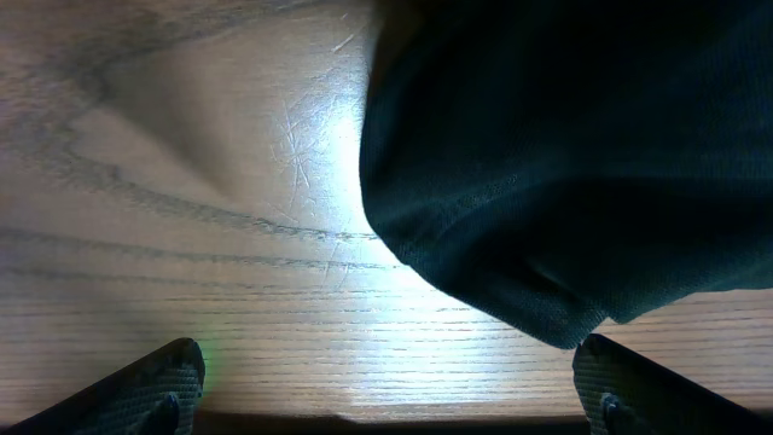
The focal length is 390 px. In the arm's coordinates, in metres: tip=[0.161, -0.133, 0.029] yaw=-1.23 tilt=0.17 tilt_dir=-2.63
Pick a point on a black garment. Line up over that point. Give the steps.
Black garment: at (568, 156)
Spot straight below the gripper: (383, 254)
Offset right in the image ~ 0.048 m
Offset up in the image ~ 0.037 m
Image right, in the arm's axes = (cos(yaw), sin(yaw)) = (cos(-1.23), sin(-1.23)) = (0.334, -0.942)
Image up, in the arm's axes = (-sin(yaw), cos(yaw)) = (0.942, 0.334)
Move = offset right * image right + offset up * image up = 0.048 * (0.334, -0.942) + 0.037 * (0.942, 0.334) = (0.051, -0.033) m
Goal = tip + move = (0.161, -0.133) + (0.051, -0.033) = (0.212, -0.166) m
Distance to move = sqrt(0.051**2 + (-0.033)**2) = 0.061 m
Lined up to begin with (within 0.02 m)? 0.061 >= 0.02, so no
